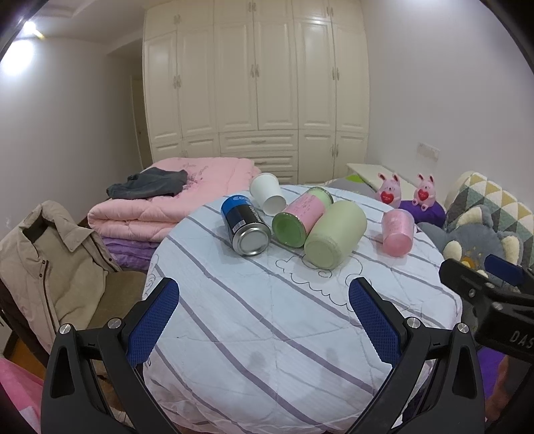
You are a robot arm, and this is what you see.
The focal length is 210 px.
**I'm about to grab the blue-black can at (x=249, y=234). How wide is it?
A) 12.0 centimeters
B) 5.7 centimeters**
B)

